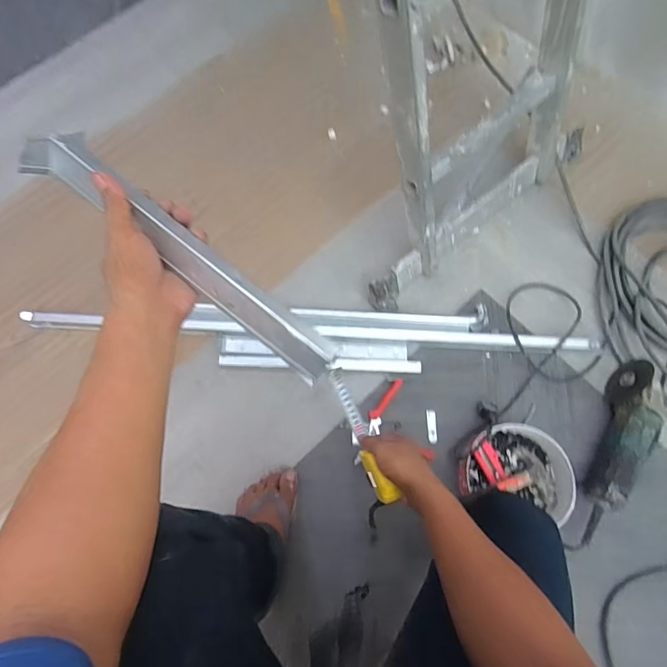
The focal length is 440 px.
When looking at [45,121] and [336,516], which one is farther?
[45,121]

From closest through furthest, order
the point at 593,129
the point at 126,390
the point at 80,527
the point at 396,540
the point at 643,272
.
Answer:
1. the point at 80,527
2. the point at 126,390
3. the point at 396,540
4. the point at 643,272
5. the point at 593,129

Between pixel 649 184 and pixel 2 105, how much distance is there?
1.662 meters

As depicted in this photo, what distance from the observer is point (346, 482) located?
0.811 m

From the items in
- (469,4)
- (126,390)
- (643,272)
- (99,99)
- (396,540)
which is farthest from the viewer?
(99,99)

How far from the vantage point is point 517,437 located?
0.805 metres

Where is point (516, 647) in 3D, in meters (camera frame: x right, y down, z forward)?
(0.162, 0.279, 0.395)

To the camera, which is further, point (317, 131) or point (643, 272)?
point (317, 131)

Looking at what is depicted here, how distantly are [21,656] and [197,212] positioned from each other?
2.958 feet

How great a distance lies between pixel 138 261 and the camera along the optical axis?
387mm

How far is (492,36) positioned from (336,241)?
0.653 metres

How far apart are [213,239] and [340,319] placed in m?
0.383

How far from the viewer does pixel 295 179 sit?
101.8cm

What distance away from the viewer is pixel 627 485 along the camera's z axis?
0.739 metres

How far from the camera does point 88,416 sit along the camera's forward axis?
0.344 metres

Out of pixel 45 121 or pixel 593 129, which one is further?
pixel 45 121

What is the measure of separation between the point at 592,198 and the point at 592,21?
0.366 m

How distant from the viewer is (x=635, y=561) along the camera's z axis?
76.1cm

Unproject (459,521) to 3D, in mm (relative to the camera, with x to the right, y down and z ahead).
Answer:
(137, 205, 484)

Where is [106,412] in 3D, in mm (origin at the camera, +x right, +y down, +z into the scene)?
(-179, 63, 351)

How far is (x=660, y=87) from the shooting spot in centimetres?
91.8

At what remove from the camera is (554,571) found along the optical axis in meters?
0.595

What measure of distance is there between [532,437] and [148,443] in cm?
67.1
